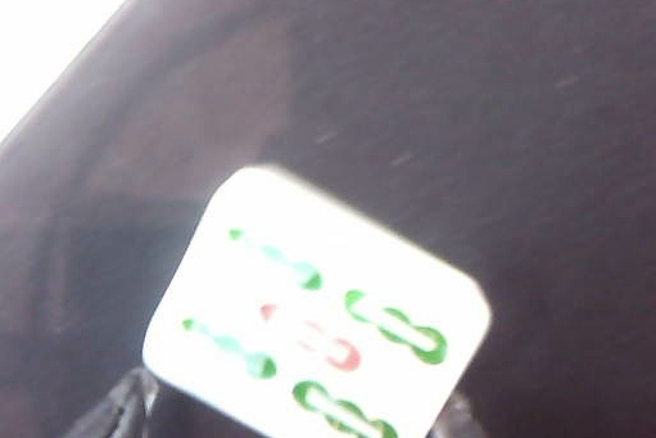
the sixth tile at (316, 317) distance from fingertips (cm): 1.9
